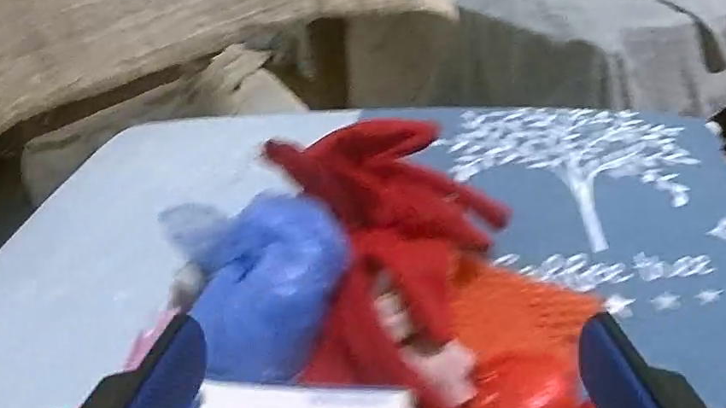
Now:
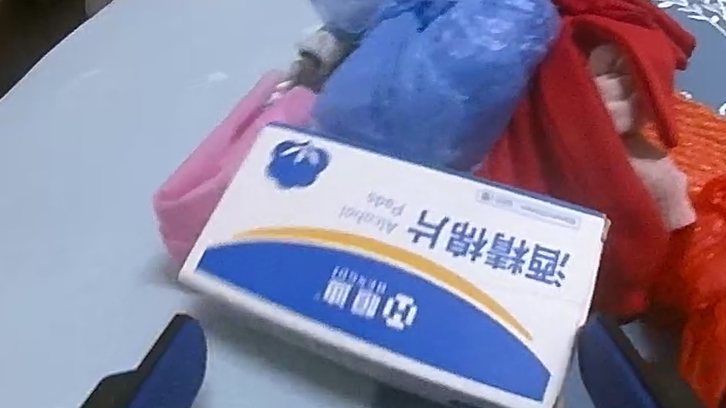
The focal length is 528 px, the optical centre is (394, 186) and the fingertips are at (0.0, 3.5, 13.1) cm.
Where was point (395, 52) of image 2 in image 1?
[222, 302]
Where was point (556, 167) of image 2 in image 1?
[361, 368]
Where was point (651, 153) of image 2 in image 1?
[431, 348]
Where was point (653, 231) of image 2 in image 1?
out of view
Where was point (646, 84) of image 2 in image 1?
[416, 297]
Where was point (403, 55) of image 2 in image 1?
[226, 306]
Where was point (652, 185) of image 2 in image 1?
[428, 377]
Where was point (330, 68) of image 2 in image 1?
[193, 298]
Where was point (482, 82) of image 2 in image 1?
[285, 320]
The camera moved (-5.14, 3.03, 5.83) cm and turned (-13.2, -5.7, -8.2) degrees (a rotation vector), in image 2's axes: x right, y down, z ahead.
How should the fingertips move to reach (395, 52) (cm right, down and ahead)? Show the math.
In image 1: (222, 302)
Lens distortion: too large to triangulate
Depth by eye ≈ 15.5 cm
Right of the camera = (x − centre x) × depth / focal length = (395 − 394) × 15.5 / 528 = 0.0 cm
Down from the camera = (y − centre y) × depth / focal length = (52 − 186) × 15.5 / 528 = -3.9 cm
From the fingertips = (right, down, depth) − fingertips = (0.0, -3.9, 15.5) − (0.0, 3.5, 13.1) = (0.0, -7.4, 2.4) cm
Between the fingers? no
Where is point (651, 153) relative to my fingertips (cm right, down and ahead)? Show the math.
In image 1: (431, 348)
Lens distortion: too large to triangulate
Depth by eye ≈ 14.9 cm
Right of the camera ≈ 7.9 cm
Down from the camera ≈ -1.0 cm
From the fingertips = (right, down, depth) − fingertips = (7.9, -1.0, 14.9) − (0.0, 3.5, 13.1) = (7.9, -4.5, 1.8) cm
Between the fingers? no
